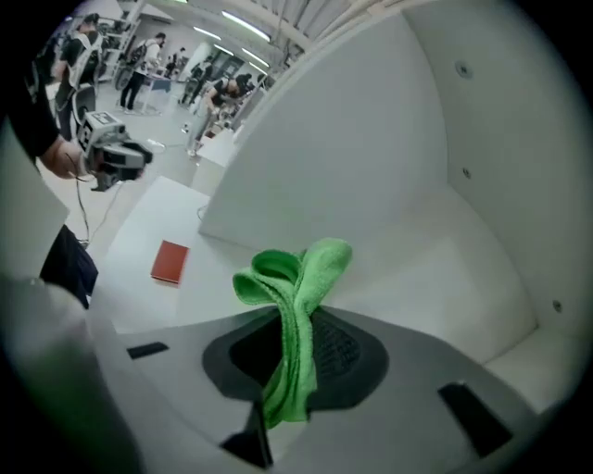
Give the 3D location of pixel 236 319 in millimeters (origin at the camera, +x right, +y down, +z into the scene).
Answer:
(-37, 51, 73)

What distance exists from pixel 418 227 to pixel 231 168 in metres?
0.26

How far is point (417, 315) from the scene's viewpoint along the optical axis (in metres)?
0.14

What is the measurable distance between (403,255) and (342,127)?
0.645ft

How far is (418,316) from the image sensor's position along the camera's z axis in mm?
142

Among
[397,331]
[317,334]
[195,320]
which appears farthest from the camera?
[195,320]

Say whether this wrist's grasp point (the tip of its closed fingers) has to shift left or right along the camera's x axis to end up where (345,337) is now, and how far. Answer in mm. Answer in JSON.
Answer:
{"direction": "right", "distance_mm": 32}

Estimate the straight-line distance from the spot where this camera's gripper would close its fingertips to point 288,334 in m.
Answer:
0.03

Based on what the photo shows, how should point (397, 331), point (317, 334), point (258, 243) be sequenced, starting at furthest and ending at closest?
1. point (258, 243)
2. point (317, 334)
3. point (397, 331)

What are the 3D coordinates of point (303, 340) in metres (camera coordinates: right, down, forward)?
(0.004, 0.077, 0.089)

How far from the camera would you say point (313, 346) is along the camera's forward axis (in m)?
0.09

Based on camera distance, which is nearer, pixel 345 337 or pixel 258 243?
pixel 345 337

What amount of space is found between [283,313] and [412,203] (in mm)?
228

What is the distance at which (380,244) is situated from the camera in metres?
0.22

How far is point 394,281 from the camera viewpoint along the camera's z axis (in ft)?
0.61

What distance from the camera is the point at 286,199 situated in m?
0.14

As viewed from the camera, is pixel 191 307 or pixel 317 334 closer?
pixel 317 334

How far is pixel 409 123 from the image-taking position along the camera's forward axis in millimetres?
87

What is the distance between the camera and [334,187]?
138 millimetres

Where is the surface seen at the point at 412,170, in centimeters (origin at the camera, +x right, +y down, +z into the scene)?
(13.5, -7.6, 12.9)

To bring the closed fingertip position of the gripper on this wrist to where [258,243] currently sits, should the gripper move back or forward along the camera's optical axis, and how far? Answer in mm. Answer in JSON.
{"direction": "forward", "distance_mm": 85}

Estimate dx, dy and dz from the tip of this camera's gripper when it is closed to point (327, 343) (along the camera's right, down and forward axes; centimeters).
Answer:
(2.6, 1.7, -3.1)

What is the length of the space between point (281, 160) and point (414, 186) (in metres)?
0.17

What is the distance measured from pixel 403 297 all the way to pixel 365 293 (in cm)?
6.2

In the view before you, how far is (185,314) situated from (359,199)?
22.8cm

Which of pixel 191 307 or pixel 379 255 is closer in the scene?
pixel 191 307

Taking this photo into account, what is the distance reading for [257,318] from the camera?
7.8cm
